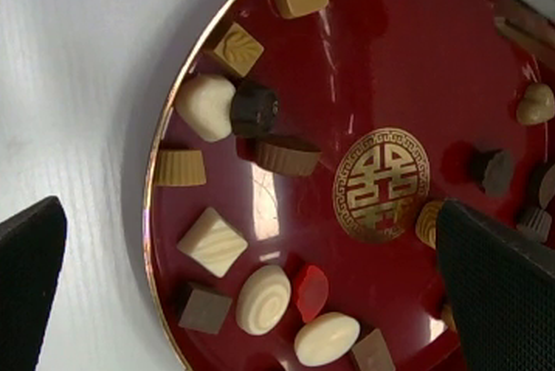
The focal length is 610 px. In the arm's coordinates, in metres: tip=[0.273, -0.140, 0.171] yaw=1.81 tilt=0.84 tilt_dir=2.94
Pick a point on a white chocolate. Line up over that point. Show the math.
White chocolate: pixel (264, 298)
Where the gripper would land: (111, 134)
Error right in the picture ≈ 0.075 m
Error up in the picture ≈ -0.091 m
Picture right, in the arm's axes = (cos(yaw), sin(yaw)) = (cos(1.81), sin(1.81)) = (-0.237, 0.972)
Picture up, in the arm's axes = (-sin(yaw), cos(yaw)) = (-0.972, -0.237)
Move = error right * picture right + error up * picture up = 0.075 * (-0.237, 0.972) + (-0.091) * (-0.972, -0.237) = (0.071, 0.094) m
New position = tip + move = (0.273, -0.140) + (0.071, 0.094) = (0.344, -0.046) m
Length of the move = sqrt(0.071^2 + 0.094^2) = 0.118 m
Lined up to begin with (within 0.02 m)? 0.118 >= 0.02, so no
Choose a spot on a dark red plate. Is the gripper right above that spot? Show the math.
Dark red plate: pixel (402, 72)
Where the gripper would land: (111, 134)
Error right in the picture ≈ 0.167 m
Error up in the picture ≈ 0.027 m
Picture right, in the arm's axes = (cos(yaw), sin(yaw)) = (cos(1.81), sin(1.81)) = (-0.237, 0.972)
Picture up, in the arm's axes = (-sin(yaw), cos(yaw)) = (-0.972, -0.237)
Move = error right * picture right + error up * picture up = 0.167 * (-0.237, 0.972) + 0.027 * (-0.972, -0.237) = (-0.066, 0.156) m
New position = tip + move = (0.273, -0.140) + (-0.066, 0.156) = (0.207, 0.016) m
Length of the move = sqrt((-0.066)^2 + 0.156^2) = 0.169 m
Lined up (within 0.02 m)? 0.169 >= 0.02, so no
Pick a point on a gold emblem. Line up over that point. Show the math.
Gold emblem: pixel (383, 173)
Where the gripper would land: (111, 134)
Error right in the picture ≈ 0.157 m
Error up in the picture ≈ -0.032 m
Picture right, in the arm's axes = (cos(yaw), sin(yaw)) = (cos(1.81), sin(1.81)) = (-0.237, 0.972)
Picture up, in the arm's axes = (-sin(yaw), cos(yaw)) = (-0.972, -0.237)
Move = error right * picture right + error up * picture up = 0.157 * (-0.237, 0.972) + (-0.032) * (-0.972, -0.237) = (-0.006, 0.160) m
New position = tip + move = (0.273, -0.140) + (-0.006, 0.160) = (0.267, 0.020) m
Length of the move = sqrt((-0.006)^2 + 0.160^2) = 0.160 m
Lined up to begin with (within 0.02 m)? 0.160 >= 0.02, so no
